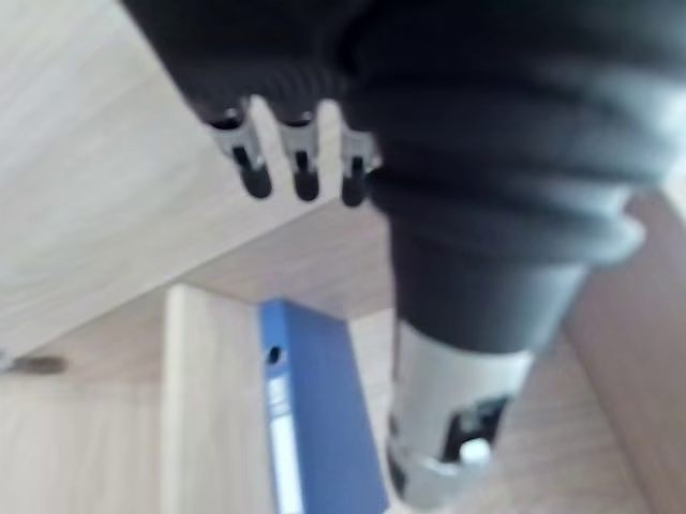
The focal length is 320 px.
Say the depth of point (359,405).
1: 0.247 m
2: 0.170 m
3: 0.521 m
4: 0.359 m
3
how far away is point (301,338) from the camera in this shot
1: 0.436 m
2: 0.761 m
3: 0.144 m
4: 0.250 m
1
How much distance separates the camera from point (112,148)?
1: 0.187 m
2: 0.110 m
1
